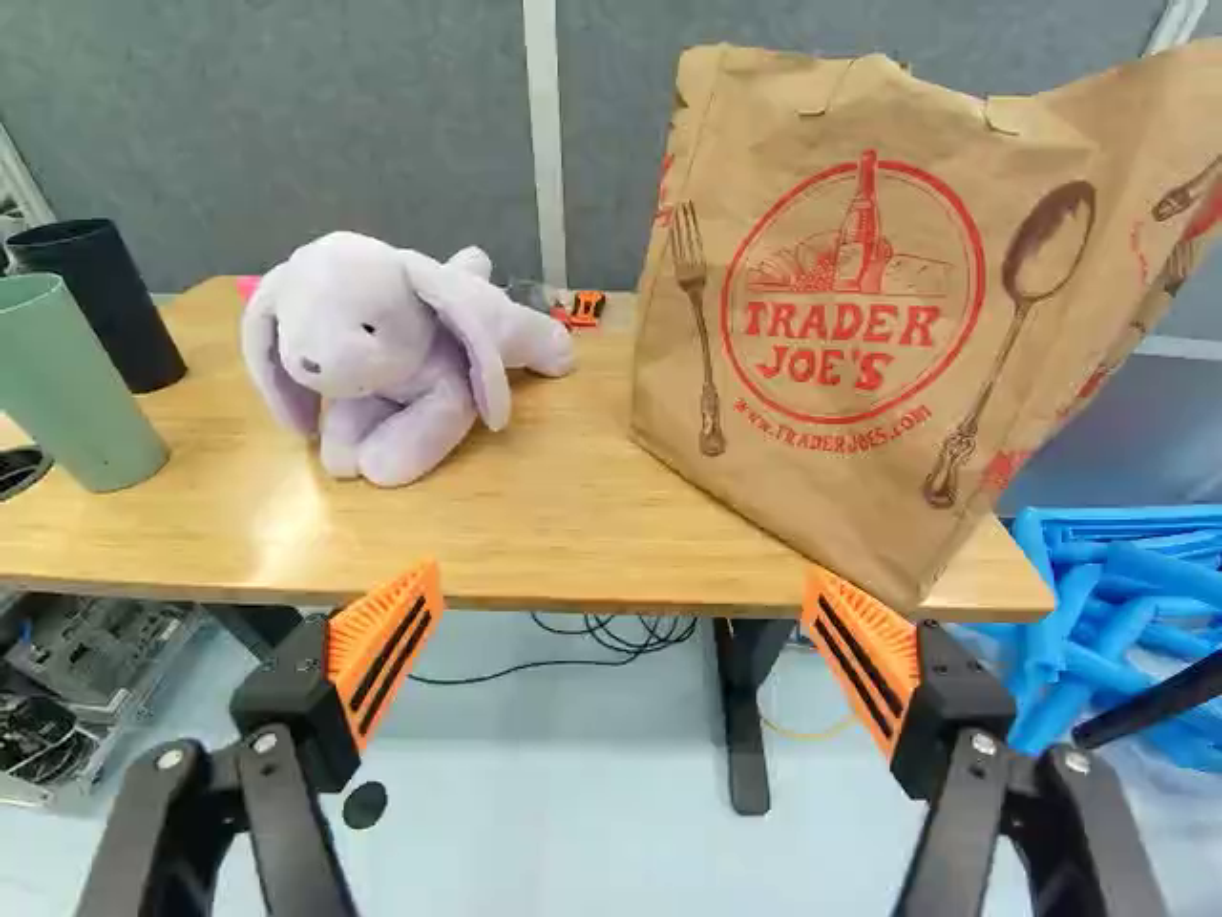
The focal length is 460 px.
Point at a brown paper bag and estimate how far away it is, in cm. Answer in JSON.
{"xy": [841, 289], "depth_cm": 33.8}
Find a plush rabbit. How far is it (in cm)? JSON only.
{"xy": [390, 354], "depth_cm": 35.2}
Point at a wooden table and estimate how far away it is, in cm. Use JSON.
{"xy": [535, 554], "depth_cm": 36.6}
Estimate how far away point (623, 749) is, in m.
0.899
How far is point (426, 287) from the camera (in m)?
0.346
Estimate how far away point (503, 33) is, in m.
0.605
